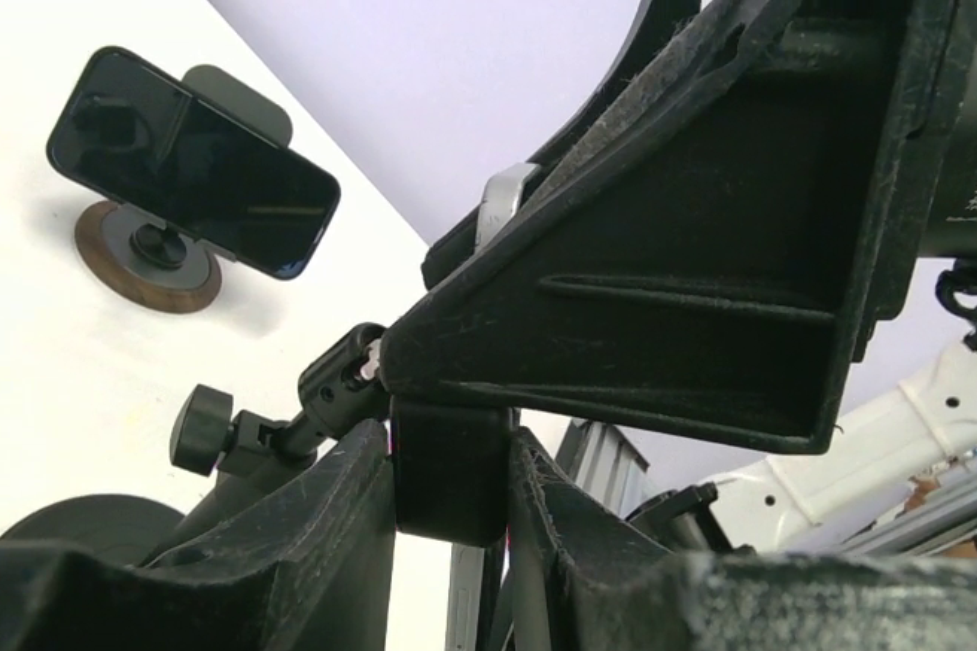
1. With x increasing rightward, is the step dx from the black phone at column 149, row 145 to the image centre positive?
Yes
2. If the gripper was sweeping rightward in the camera view to line up with the black phone at column 149, row 145 and stopped now, which describes its error, stopped short or overshot?
Overshot
3. If an object sitting exactly at the photo's centre swapped places with the low stand at column 145, row 258, which way would the low stand at column 145, row 258 move, right or left?
Right
